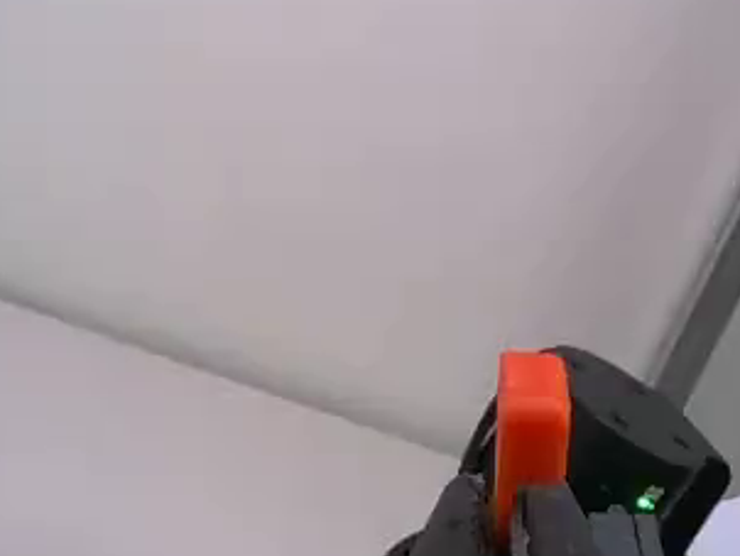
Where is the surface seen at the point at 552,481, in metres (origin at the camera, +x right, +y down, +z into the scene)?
(0.017, 0.018, 0.088)

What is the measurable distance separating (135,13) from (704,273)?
600 mm

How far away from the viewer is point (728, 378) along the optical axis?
3.095 ft

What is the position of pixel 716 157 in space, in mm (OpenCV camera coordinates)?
(336, -115, 891)

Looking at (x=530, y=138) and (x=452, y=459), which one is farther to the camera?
(x=452, y=459)

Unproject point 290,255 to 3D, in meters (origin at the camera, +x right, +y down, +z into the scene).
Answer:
(-0.078, -0.024, 0.993)

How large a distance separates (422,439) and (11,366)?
412 millimetres

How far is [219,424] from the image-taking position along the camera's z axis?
977mm

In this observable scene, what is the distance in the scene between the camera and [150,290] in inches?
40.56

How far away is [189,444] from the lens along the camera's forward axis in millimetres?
936

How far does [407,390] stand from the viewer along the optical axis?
3.386 ft

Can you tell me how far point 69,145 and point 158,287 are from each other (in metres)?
0.168

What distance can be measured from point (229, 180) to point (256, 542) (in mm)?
343

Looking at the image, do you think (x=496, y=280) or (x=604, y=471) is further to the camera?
(x=496, y=280)

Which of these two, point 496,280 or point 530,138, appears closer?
point 530,138

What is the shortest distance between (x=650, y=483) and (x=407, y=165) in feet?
2.238

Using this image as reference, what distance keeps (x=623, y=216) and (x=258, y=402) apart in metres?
0.419

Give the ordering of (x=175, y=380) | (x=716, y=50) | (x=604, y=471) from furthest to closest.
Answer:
(x=175, y=380), (x=716, y=50), (x=604, y=471)

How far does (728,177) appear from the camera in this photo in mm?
897

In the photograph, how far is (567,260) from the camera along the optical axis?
3.126 feet

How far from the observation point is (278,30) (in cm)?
90.3

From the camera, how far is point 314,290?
100.4cm

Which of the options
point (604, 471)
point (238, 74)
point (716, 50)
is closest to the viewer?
point (604, 471)
